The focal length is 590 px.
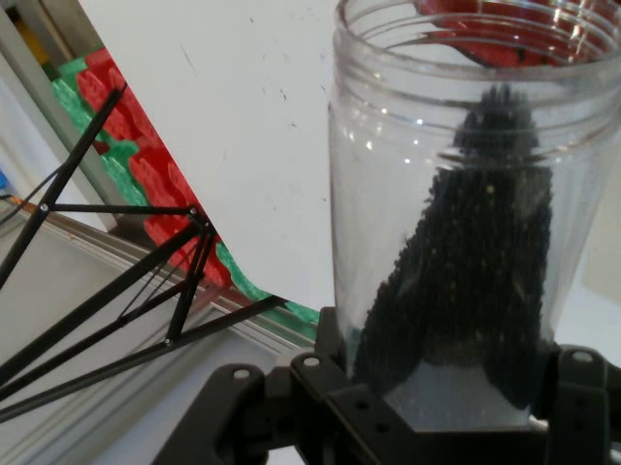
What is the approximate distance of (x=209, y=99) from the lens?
53.3 cm

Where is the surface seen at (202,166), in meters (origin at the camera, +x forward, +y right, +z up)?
(0.647, -0.119, 0.074)

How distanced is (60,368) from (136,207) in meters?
0.52

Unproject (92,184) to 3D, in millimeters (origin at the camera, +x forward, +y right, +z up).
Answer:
(1212, -447, 99)

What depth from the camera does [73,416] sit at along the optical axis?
0.99 metres

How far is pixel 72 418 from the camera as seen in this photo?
38.89 inches

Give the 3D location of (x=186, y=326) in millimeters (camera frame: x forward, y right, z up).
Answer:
(1082, -228, -174)

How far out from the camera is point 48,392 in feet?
2.37

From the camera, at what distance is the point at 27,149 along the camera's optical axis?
4.339ft

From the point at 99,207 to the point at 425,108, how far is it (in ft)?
2.52

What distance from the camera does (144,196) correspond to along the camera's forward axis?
3.622ft

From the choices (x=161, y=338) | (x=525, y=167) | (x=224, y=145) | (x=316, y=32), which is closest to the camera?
(x=525, y=167)

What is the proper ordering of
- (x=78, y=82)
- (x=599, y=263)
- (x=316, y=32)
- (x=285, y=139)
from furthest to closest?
(x=78, y=82)
(x=285, y=139)
(x=316, y=32)
(x=599, y=263)

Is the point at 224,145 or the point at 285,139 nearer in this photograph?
the point at 285,139

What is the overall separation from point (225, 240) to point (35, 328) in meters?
1.14

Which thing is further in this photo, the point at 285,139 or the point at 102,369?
the point at 102,369

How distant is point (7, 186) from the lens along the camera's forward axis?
6.684ft

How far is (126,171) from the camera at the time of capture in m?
1.09

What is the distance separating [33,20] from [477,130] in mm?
2765

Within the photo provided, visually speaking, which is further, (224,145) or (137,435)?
(137,435)

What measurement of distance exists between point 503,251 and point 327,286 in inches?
19.09

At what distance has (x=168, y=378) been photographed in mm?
1052

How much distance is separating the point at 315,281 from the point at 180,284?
19.93 inches
